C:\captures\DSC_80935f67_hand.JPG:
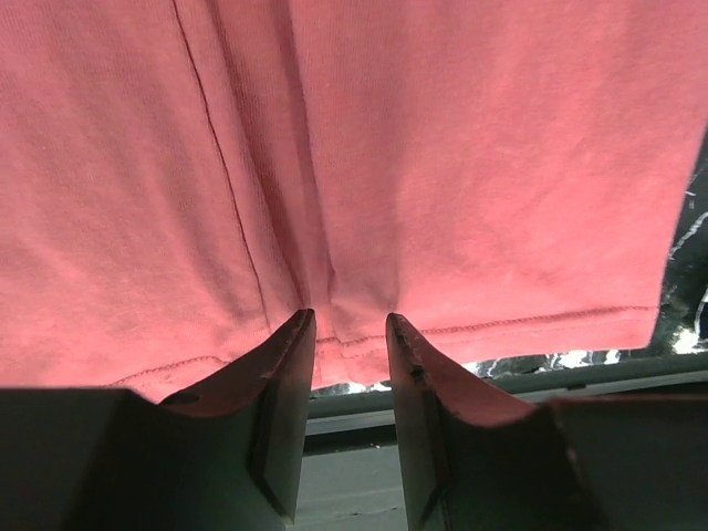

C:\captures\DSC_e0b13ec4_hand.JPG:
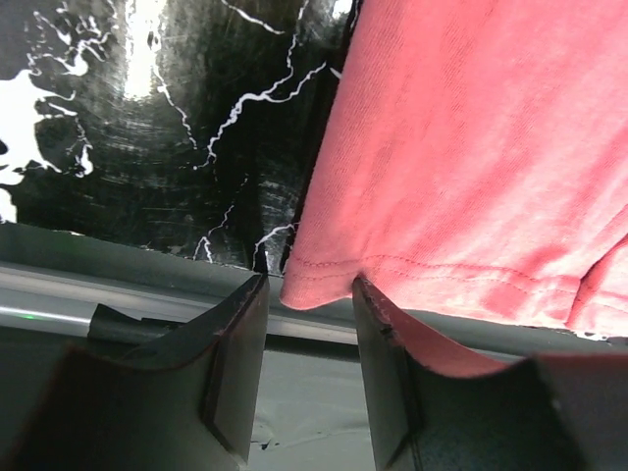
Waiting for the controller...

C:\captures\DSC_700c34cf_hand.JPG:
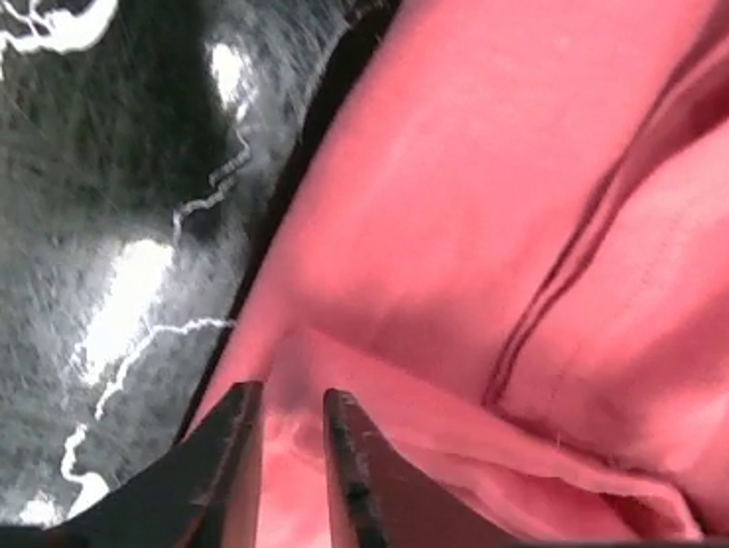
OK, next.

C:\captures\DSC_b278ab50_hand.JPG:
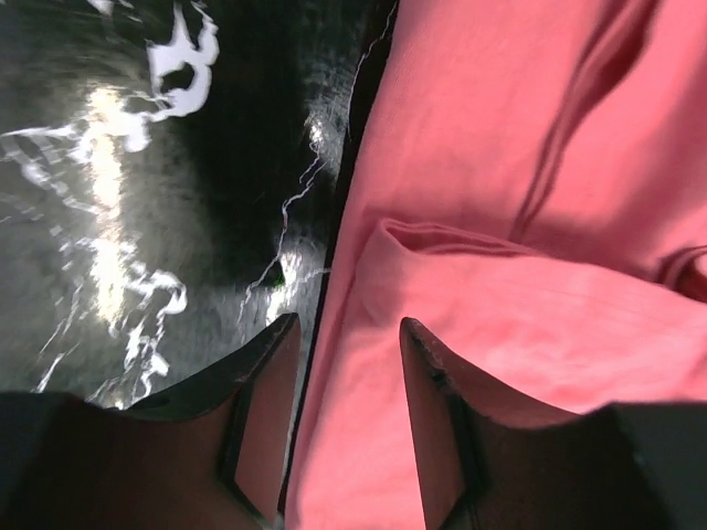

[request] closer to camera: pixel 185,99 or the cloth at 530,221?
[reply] pixel 185,99
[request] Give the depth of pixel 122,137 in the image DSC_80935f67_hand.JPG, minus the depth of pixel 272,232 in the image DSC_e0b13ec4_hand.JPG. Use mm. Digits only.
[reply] -21
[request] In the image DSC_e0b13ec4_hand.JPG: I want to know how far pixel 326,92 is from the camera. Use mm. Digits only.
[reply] 106
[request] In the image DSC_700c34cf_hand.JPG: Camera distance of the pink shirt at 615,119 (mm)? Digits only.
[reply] 179
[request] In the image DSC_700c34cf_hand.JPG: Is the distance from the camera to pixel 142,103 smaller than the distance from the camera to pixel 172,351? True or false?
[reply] True.
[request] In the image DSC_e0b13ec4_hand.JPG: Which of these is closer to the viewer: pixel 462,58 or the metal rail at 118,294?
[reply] pixel 462,58
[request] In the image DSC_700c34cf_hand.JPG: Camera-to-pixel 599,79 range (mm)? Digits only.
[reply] 172
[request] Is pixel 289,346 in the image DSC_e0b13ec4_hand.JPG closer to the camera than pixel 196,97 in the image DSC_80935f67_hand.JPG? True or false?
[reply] False.
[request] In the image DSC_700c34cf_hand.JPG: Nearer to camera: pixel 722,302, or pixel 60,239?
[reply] pixel 60,239
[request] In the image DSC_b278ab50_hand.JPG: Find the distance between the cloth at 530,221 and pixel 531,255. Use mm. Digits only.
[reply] 22
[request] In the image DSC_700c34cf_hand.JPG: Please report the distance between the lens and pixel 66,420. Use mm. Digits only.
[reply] 182
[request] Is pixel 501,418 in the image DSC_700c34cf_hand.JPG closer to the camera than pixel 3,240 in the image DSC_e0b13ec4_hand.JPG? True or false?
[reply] False.
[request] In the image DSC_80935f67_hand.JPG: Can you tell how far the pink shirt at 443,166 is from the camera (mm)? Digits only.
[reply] 126
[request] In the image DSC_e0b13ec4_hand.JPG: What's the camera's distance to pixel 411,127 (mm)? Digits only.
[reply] 109
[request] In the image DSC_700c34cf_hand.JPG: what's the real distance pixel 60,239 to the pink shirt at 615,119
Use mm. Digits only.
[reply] 126
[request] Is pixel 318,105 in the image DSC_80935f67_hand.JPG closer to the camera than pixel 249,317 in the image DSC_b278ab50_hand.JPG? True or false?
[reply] True.
